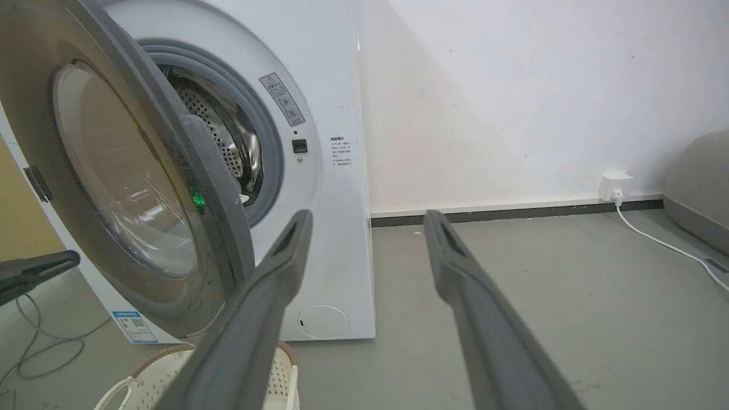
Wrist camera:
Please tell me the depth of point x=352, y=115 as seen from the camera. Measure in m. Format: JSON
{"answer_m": 0.409}

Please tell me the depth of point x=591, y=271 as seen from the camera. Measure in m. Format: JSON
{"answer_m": 0.792}

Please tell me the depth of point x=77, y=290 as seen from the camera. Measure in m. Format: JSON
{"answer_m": 0.908}

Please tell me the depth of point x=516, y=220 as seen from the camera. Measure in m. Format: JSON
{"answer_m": 1.062}

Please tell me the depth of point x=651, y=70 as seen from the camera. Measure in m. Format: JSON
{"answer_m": 0.819}

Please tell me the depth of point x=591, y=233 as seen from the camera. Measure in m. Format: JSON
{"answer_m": 0.950}

